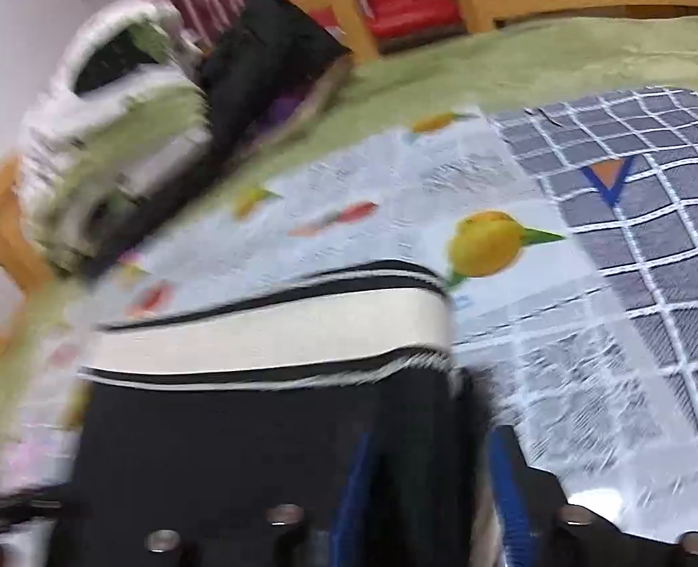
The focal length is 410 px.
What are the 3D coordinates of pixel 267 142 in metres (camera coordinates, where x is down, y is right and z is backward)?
(-0.247, -0.150, -0.685)

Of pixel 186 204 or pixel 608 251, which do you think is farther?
pixel 186 204

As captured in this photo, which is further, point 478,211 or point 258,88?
point 258,88

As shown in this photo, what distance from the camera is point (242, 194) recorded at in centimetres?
59.0

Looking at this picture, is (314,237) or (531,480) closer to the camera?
(531,480)

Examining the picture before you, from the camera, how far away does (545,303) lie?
211mm

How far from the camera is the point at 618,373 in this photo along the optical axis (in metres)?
0.161

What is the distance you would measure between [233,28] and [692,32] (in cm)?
93.7

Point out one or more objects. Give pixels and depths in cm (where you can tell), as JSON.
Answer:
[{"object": "pants", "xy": [263, 445]}, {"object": "green bedspread", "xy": [557, 57], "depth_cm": 54.4}, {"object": "bag", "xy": [109, 124], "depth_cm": 59.9}]

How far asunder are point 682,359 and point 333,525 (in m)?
0.179

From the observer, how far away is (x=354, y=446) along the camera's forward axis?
0.106m

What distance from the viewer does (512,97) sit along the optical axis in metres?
0.461

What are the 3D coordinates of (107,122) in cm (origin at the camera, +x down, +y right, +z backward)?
(-28.8, -43.4, -59.5)

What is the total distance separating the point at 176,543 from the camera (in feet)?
0.219

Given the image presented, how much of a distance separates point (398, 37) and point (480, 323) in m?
1.612

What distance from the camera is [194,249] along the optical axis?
1.671 feet

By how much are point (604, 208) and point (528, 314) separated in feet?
0.345

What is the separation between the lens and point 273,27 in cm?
64.1
